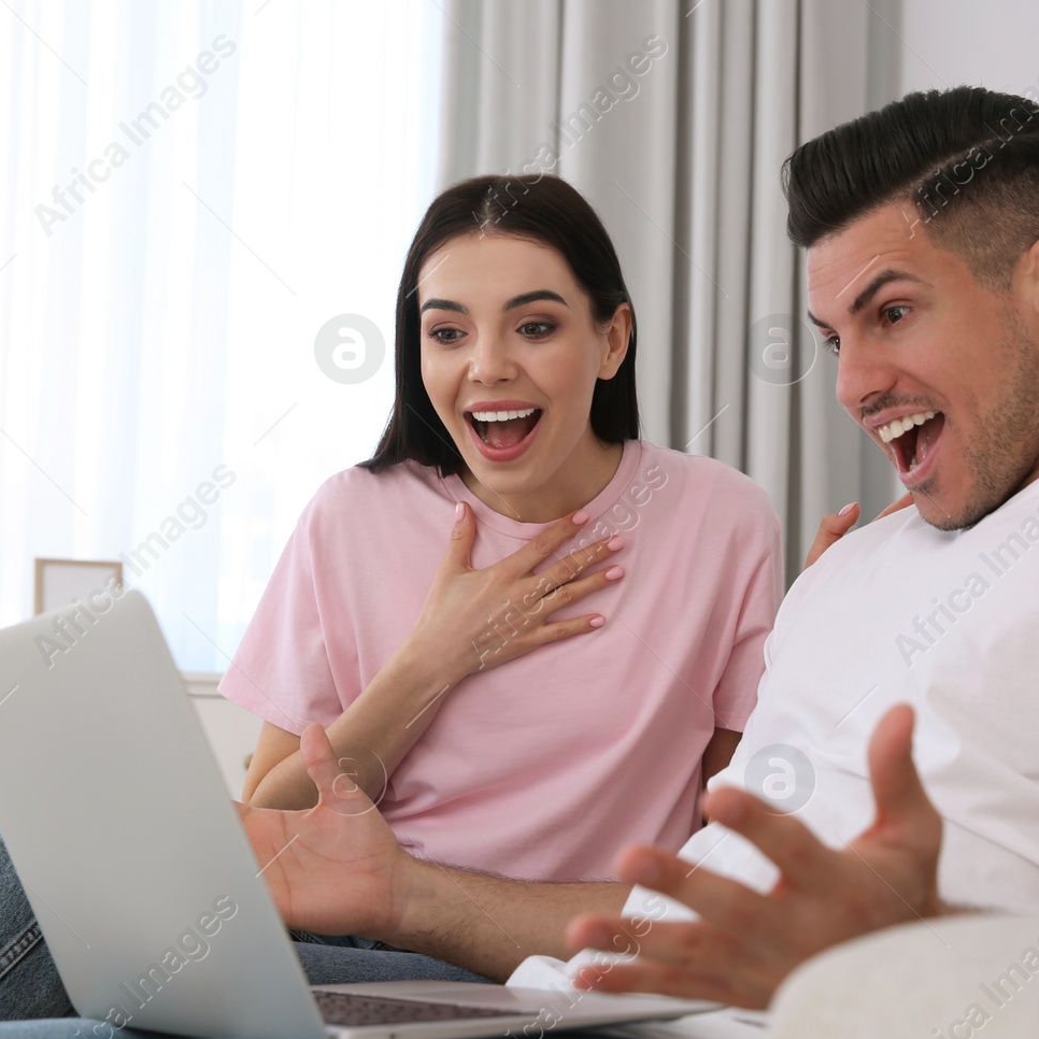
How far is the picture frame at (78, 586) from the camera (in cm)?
257.2
